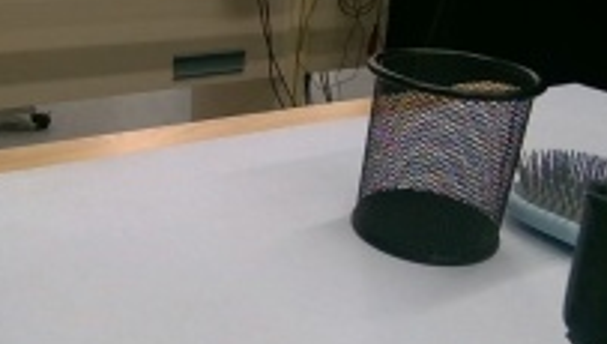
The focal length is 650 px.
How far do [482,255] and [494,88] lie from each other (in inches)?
3.66

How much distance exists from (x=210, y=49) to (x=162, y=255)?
137.9cm

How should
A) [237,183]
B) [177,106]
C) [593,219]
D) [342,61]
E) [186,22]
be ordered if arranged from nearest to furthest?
[593,219]
[237,183]
[186,22]
[342,61]
[177,106]

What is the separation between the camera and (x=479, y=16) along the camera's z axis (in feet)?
5.364

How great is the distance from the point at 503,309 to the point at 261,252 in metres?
0.122

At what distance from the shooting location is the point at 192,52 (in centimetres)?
163.9

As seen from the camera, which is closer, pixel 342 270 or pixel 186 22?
pixel 342 270

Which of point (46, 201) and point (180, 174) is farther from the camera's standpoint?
point (180, 174)

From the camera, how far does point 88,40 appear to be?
1465 mm

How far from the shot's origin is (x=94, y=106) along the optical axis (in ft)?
7.700

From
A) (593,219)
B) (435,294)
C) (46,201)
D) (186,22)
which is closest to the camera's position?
(593,219)

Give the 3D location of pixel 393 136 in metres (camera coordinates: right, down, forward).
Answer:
(0.045, -0.019, 0.353)

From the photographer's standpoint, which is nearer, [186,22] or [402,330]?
[402,330]

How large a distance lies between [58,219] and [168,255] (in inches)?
3.03

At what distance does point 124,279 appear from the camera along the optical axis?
31.7 cm

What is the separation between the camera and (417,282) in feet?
1.148

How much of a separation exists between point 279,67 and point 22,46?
27.56 inches

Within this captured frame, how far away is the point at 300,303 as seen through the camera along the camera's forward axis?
0.319m

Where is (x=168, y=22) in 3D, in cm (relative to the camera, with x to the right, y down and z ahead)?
(-33.2, -36.8, 156.4)

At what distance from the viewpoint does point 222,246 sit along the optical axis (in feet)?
1.181

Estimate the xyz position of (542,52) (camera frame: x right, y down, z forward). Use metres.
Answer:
(0.565, -0.290, 1.695)

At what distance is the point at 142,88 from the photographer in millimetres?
1595

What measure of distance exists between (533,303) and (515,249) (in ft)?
0.182
